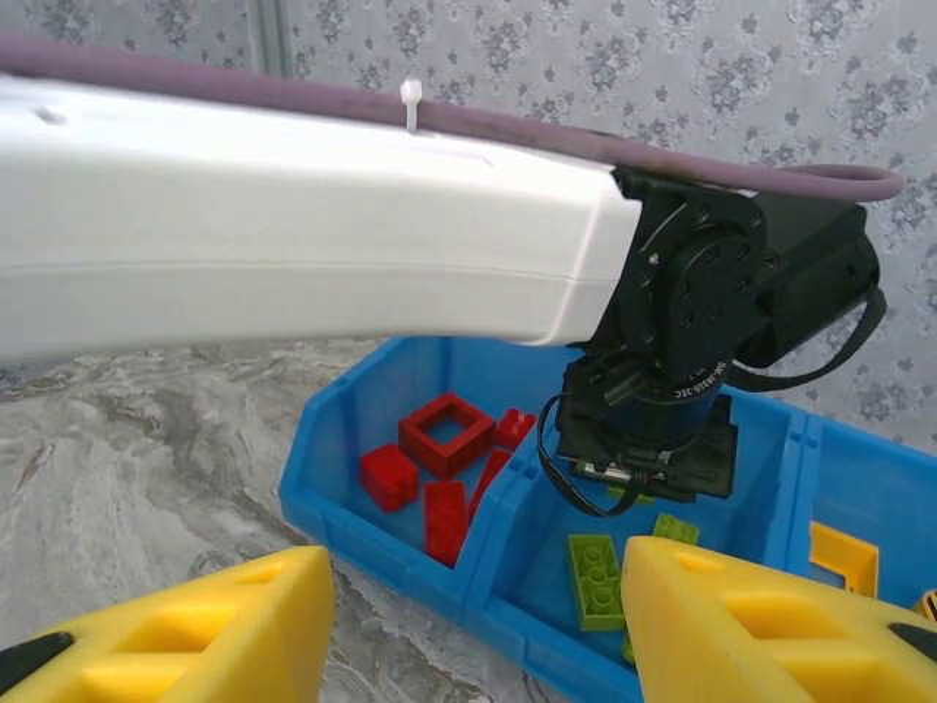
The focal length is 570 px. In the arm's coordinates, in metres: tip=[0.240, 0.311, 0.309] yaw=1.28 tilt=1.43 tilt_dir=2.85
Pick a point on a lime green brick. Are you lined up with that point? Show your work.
Lime green brick: pixel (593, 563)
Spot straight below the gripper: below the image
Error right in the image ≈ 0.096 m
Error up in the image ≈ 0.195 m
Image right, in the arm's axes = (cos(yaw), sin(yaw)) = (cos(1.28), sin(1.28)) = (0.287, 0.958)
Image up, in the arm's axes = (-sin(yaw), cos(yaw)) = (-0.958, 0.287)
Move = error right · image right + error up · image up = 0.096 · (0.287, 0.958) + 0.195 · (-0.958, 0.287) = (-0.159, 0.148) m
Target = tip + move = (0.240, 0.311) + (-0.159, 0.148) = (0.081, 0.459) m
Length of the move = √((-0.159)² + 0.148²) = 0.217 m
Lined up (within 0.02 m)? 0.217 ≥ 0.02, so no
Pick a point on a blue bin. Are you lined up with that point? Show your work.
Blue bin: pixel (505, 374)
Spot straight below the gripper: below the image
Error right in the image ≈ 0.041 m
Error up in the image ≈ 0.375 m
Image right, in the arm's axes = (cos(yaw), sin(yaw)) = (cos(1.28), sin(1.28)) = (0.287, 0.958)
Image up, in the arm's axes = (-sin(yaw), cos(yaw)) = (-0.958, 0.287)
Move = error right · image right + error up · image up = 0.041 · (0.287, 0.958) + 0.375 · (-0.958, 0.287) = (-0.347, 0.147) m
Target = tip + move = (0.240, 0.311) + (-0.347, 0.147) = (-0.107, 0.458) m
Length of the move = √((-0.347)² + 0.147²) = 0.377 m
Lined up (within 0.02 m)? 0.377 ≥ 0.02, so no
